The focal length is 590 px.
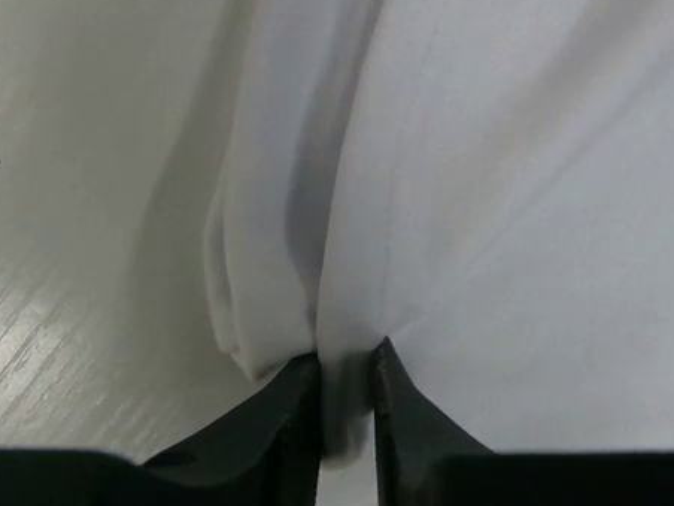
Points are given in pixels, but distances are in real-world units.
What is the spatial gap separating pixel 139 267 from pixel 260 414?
58mm

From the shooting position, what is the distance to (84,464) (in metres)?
0.03

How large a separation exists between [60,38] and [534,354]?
0.14 meters

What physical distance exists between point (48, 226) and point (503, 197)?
110 millimetres

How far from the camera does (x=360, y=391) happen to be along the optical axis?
0.15 m

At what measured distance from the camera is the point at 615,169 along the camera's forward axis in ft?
0.55

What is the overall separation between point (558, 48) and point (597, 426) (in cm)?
12.1

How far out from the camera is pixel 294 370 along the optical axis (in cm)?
11.7

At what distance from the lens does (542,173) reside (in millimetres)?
158

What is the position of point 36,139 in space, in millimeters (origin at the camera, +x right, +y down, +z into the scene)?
(-62, -23, 125)

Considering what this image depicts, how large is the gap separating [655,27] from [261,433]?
15.0cm

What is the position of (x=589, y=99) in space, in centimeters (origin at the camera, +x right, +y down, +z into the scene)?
(6.8, -4.2, 15.6)

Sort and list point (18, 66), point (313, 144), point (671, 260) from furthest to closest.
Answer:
point (671, 260)
point (313, 144)
point (18, 66)

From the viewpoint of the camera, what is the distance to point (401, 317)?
157 millimetres

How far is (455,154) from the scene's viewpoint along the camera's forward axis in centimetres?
15.3

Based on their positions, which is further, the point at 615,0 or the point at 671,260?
the point at 671,260

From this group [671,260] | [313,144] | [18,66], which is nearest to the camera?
[18,66]

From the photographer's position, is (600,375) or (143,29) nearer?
(143,29)

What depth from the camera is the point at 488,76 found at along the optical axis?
0.496 ft

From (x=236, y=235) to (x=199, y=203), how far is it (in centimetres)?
1.1

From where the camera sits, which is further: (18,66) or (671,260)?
(671,260)

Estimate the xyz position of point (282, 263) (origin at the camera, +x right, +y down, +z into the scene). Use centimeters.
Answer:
(-1.3, 0.3, 14.2)

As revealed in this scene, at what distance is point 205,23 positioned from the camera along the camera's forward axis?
129mm
